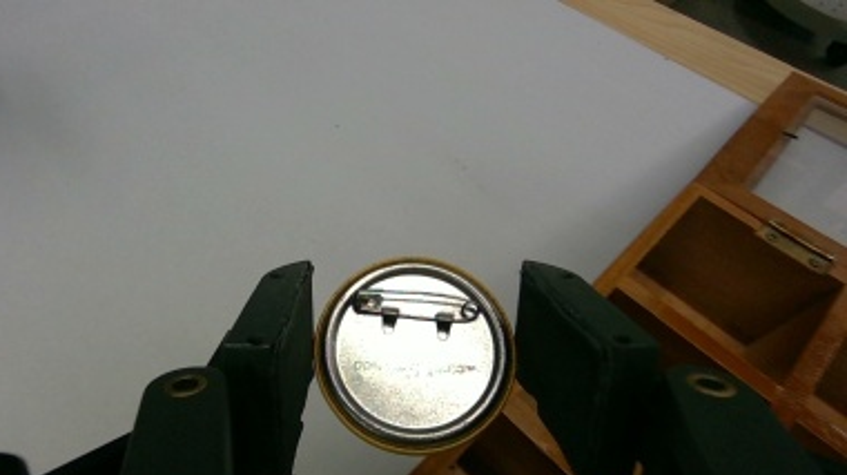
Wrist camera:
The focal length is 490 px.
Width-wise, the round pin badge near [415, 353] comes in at 4 cm.
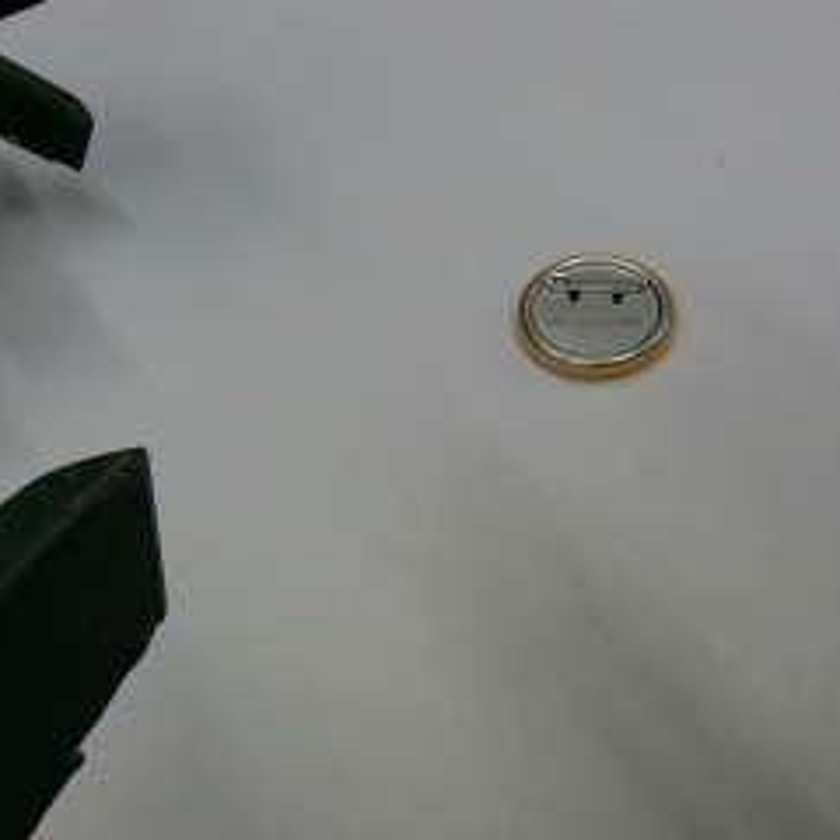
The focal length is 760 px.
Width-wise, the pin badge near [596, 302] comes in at 4 cm.
